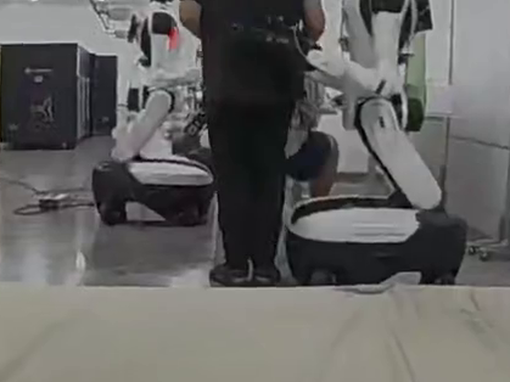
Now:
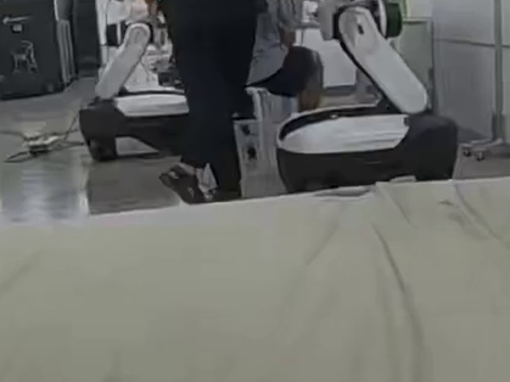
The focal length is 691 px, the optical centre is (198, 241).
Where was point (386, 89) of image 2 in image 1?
[400, 182]
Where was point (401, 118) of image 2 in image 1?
[412, 213]
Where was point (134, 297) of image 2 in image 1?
[159, 376]
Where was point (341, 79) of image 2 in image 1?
[353, 167]
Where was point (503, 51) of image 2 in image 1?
out of view
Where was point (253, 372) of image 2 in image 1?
out of view
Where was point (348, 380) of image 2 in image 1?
out of view
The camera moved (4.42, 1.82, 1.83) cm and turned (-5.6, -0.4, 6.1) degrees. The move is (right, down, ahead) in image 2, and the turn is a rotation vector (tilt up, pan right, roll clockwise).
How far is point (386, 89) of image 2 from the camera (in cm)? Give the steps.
Same point in image 1: (400, 182)
Lens distortion: too large to triangulate
Depth by eye ≈ 258.9 cm
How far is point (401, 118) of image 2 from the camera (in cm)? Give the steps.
Same point in image 1: (412, 213)
Lens distortion: too large to triangulate
Depth by eye ≈ 255.2 cm
